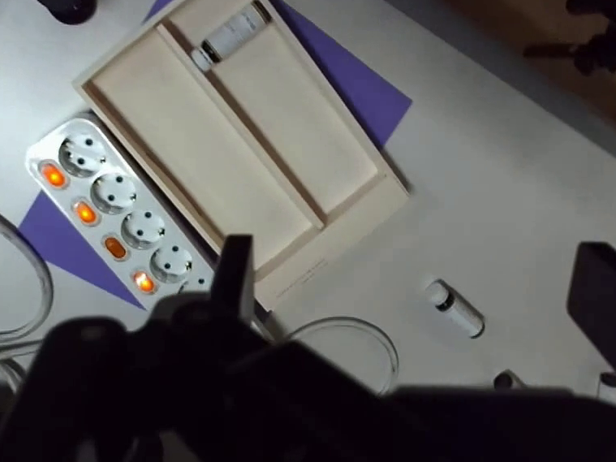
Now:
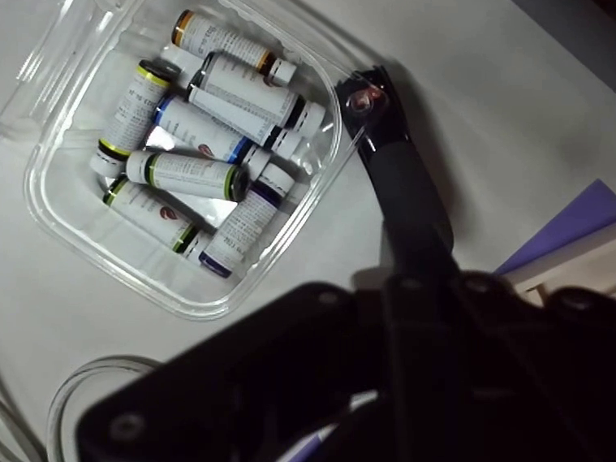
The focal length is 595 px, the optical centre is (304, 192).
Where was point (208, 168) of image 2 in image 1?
out of view
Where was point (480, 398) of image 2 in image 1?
on the gripper
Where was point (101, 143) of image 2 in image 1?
out of view
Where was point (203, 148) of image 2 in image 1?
out of view
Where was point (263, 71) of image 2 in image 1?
out of view
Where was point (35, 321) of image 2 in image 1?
out of view
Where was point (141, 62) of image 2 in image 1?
out of view
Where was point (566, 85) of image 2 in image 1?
out of view
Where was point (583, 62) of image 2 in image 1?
out of view
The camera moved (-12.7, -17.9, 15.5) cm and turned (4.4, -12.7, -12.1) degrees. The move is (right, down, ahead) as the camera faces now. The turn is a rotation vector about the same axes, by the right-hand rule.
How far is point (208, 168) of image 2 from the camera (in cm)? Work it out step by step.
In image 1: out of view, so can't triangulate
Estimated depth ≈ 37.6 cm
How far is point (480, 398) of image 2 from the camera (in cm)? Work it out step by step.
In image 1: it moves with the camera, so can't triangulate
Estimated depth ≈ 9.5 cm
